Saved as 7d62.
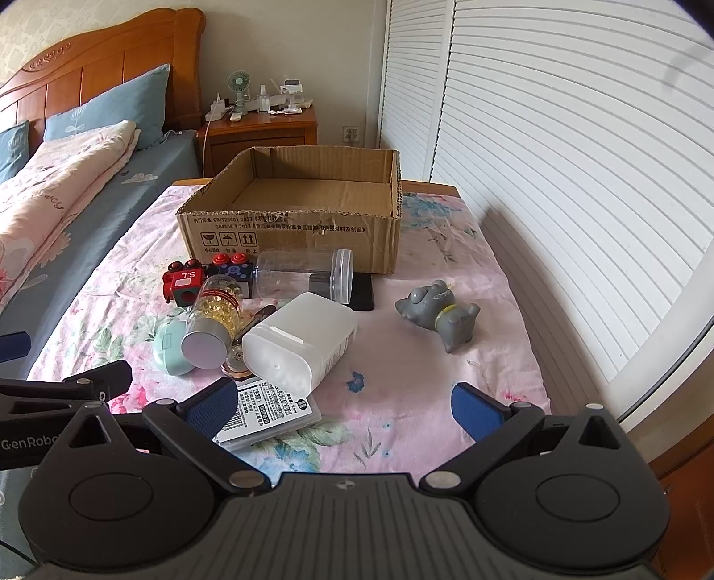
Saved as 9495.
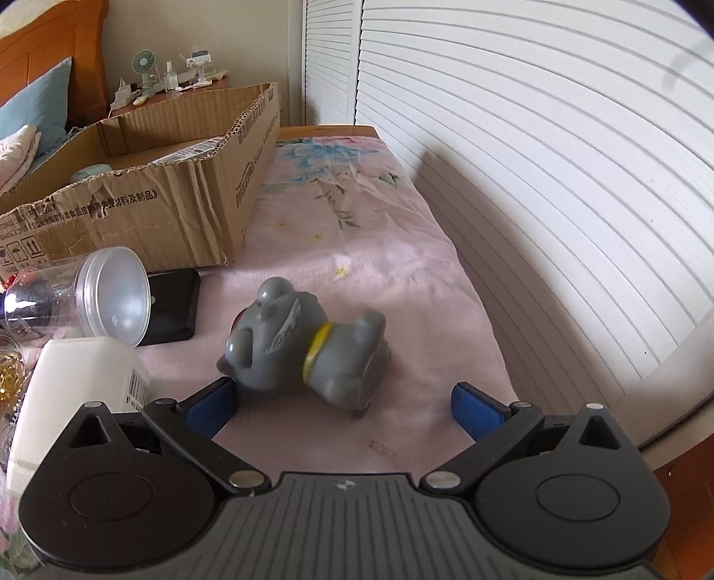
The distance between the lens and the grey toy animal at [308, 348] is 5 inches.
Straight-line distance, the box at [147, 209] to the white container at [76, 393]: 4 inches.
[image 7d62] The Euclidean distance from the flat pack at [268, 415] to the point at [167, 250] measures 12 inches.
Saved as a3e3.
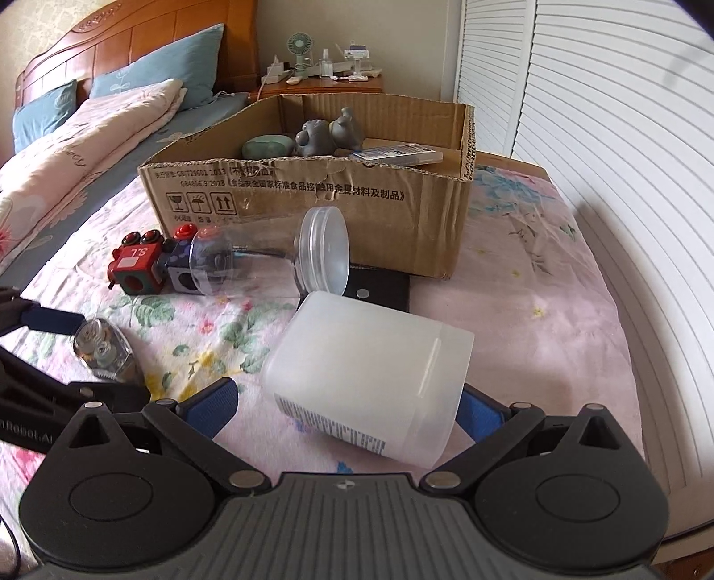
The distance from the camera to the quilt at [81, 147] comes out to 22 inches.
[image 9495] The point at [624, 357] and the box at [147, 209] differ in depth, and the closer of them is the box at [147, 209].
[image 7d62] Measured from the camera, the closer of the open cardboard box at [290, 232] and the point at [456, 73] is the open cardboard box at [290, 232].
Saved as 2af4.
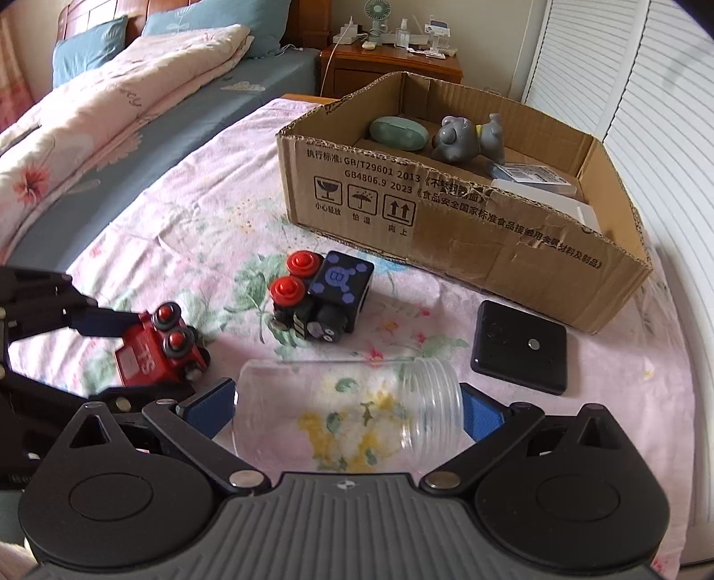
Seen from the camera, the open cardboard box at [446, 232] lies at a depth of 8 inches.
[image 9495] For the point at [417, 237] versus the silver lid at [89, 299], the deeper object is the point at [417, 237].
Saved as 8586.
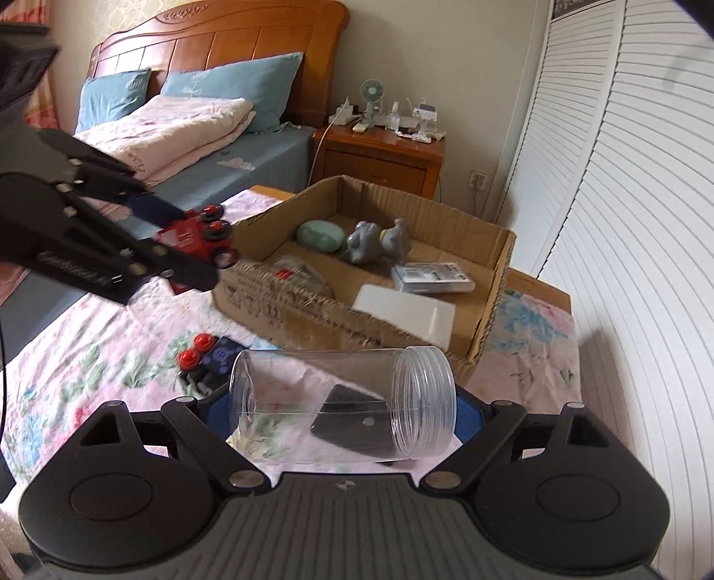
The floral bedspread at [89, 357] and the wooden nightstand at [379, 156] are 43 inches apart.
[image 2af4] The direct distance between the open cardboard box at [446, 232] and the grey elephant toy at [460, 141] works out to 5 inches.
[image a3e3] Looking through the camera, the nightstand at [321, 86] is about 38 inches away.
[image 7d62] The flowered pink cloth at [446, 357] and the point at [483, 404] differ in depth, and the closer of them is the point at [483, 404].
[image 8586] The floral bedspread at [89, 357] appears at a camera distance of 10 inches.
